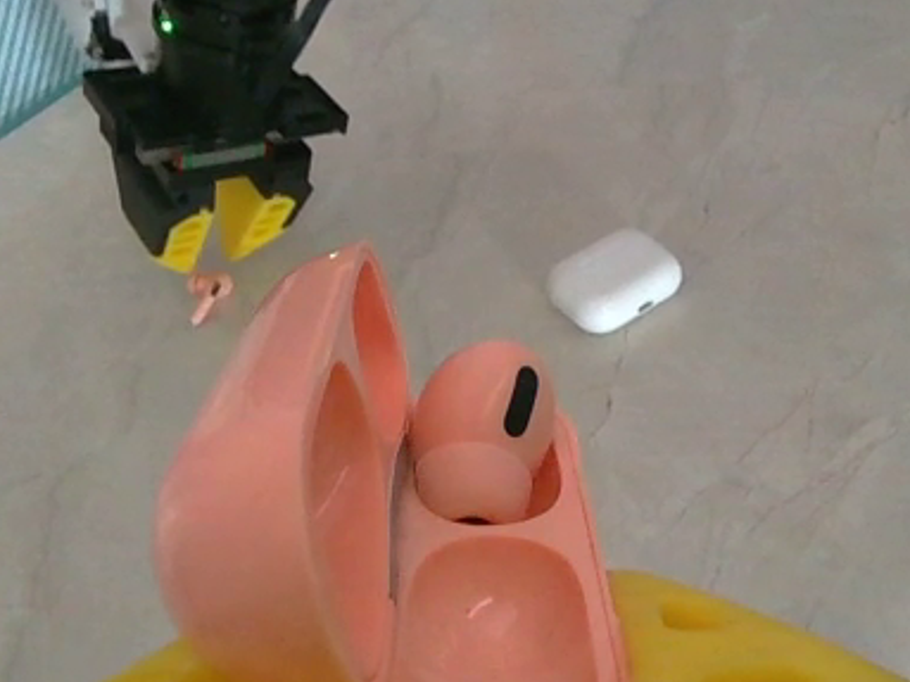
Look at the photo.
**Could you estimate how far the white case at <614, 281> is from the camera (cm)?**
around 42.7 cm

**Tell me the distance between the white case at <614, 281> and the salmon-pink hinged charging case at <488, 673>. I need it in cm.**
around 35.9 cm

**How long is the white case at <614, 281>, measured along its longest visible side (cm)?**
around 5.8 cm

